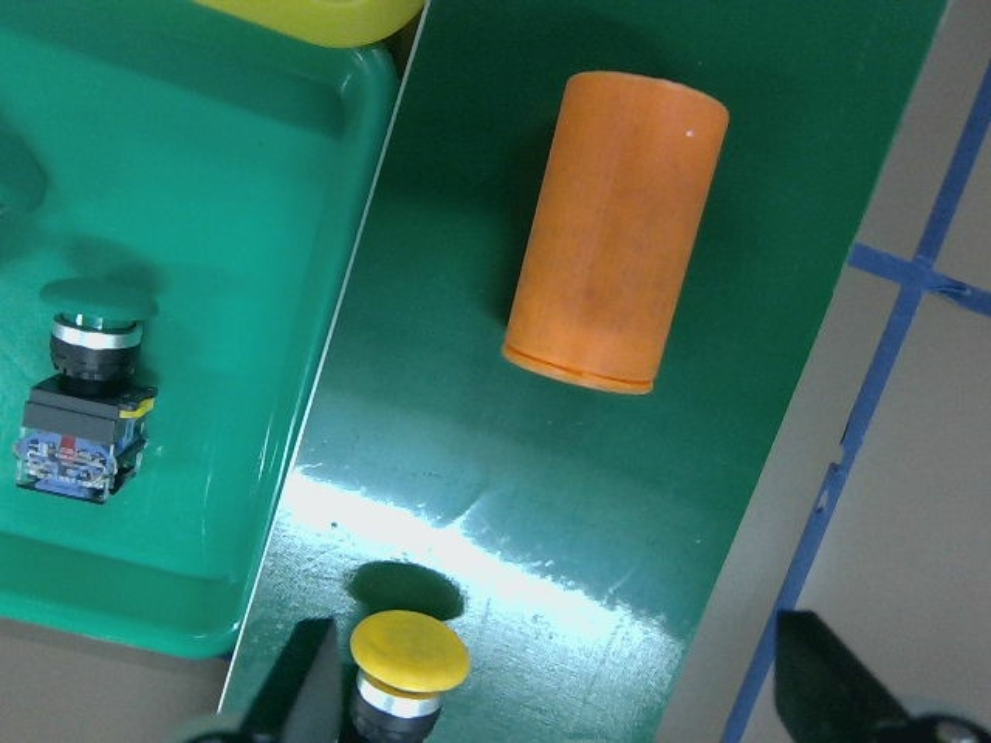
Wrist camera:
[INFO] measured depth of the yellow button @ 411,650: 228 mm
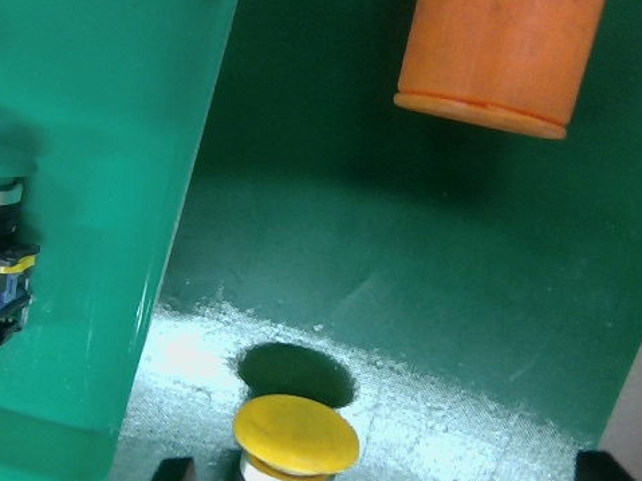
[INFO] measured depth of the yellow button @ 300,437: 182 mm
